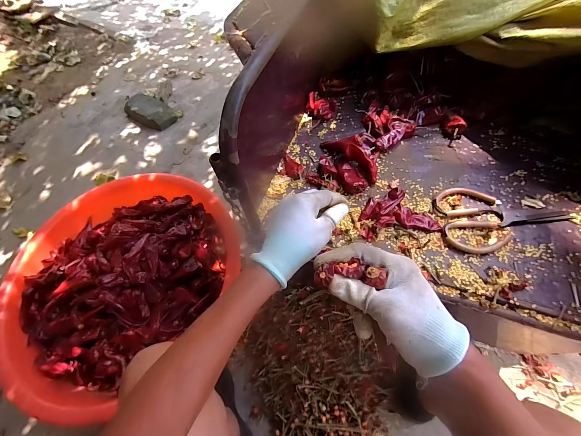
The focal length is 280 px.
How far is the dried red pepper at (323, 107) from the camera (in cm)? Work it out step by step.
Edges: (307, 101), (335, 114)
Real size ~ 6.6 cm
Apparent size = sqrt((335 - 307)**2 + (114 - 101)**2) = 31 px
Distance = focal length * real size / apparent size = 280 * 6.6 / 31 = 59.6 cm
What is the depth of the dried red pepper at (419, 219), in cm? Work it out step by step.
Edges: (393, 212), (440, 230)
Real size ~ 8.1 cm
Apparent size = sqrt((440 - 393)**2 + (230 - 212)**2) = 50 px
Distance = focal length * real size / apparent size = 280 * 8.1 / 50 = 45.4 cm
